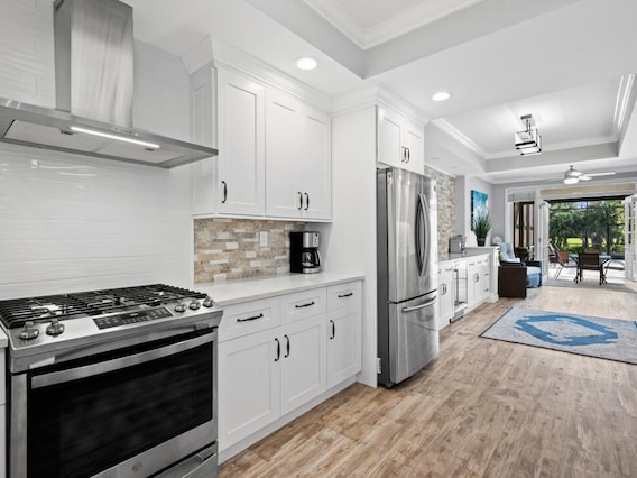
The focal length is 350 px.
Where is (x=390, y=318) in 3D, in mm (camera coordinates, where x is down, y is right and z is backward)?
(651, 596, -2896)

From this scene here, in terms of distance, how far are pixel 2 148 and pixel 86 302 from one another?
2.76ft

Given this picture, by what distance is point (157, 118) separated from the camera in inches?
89.3

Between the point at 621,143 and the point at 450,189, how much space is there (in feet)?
8.38

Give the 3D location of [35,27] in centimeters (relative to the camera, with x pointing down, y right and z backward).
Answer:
(-106, -143, -177)

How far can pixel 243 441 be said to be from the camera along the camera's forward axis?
82.3 inches

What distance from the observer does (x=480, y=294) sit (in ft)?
20.3

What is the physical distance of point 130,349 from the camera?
4.78 ft

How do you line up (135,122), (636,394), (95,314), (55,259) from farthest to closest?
(636,394) > (135,122) > (55,259) > (95,314)

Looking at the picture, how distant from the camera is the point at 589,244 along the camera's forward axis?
12874mm

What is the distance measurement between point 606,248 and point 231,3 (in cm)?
1537

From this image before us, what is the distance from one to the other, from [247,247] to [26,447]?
5.94ft

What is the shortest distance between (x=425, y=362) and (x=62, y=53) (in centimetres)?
340

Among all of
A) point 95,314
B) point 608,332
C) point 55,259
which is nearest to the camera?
point 95,314

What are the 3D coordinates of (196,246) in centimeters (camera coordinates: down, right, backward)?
(5, -86, -249)

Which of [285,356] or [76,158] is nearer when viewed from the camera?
[76,158]

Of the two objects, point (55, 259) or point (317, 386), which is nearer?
point (55, 259)

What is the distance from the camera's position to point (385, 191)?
288 centimetres

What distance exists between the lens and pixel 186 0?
1844 millimetres

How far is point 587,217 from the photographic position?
42.4 feet

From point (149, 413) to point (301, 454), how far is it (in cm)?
95

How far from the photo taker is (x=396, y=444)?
7.05 feet
